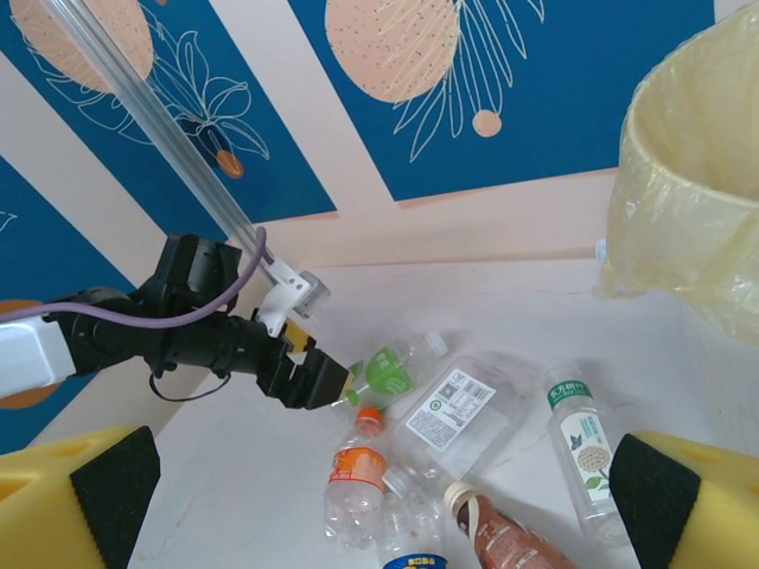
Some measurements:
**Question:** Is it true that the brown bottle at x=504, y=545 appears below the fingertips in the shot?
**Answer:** yes

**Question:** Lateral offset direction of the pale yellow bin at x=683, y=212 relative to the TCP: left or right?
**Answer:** right

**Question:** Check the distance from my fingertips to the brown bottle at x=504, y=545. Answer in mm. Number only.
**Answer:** 326

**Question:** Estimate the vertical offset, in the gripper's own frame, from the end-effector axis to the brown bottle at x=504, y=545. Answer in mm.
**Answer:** down 268

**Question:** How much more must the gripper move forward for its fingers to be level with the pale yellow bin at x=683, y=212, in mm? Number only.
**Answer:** 123

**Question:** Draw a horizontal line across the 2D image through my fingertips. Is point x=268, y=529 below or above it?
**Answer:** below

